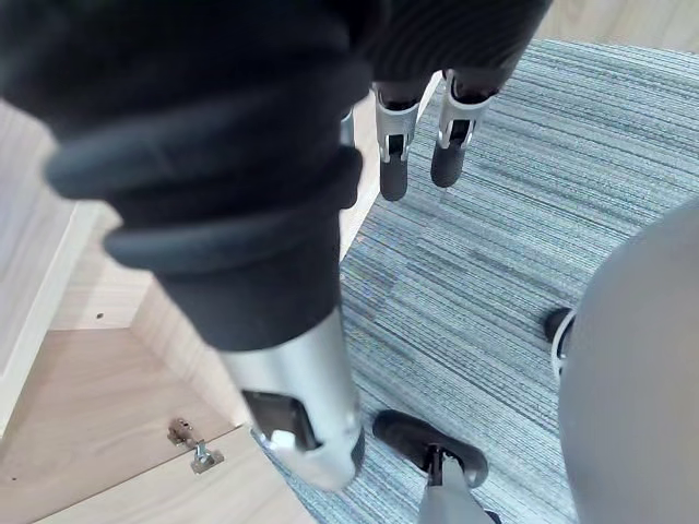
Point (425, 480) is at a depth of 558 mm.
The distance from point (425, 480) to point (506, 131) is 622 mm.
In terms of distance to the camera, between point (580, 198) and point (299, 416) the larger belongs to point (580, 198).
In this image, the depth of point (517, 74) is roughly 591 mm.
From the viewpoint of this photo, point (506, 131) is 586 mm away.
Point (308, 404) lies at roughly 67 mm from the camera.
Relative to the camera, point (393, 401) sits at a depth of 594 mm.
